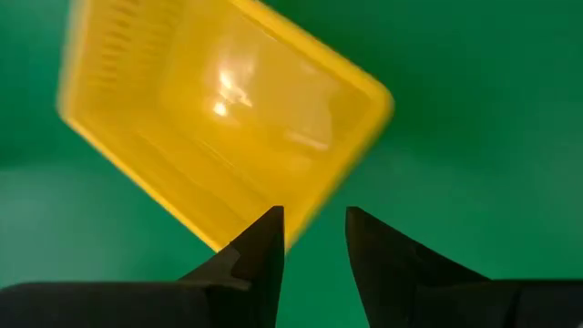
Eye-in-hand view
Which one is closer up, point <401, 294> or point <338, 204>?
Answer:
point <401, 294>
Tell me how far into the scene point <257, 123> sits, measured from the camera.
Answer:
0.211m
From the camera's point of view, which is nearer: point <337, 186> or point <522, 53>?
Answer:
point <522, 53>
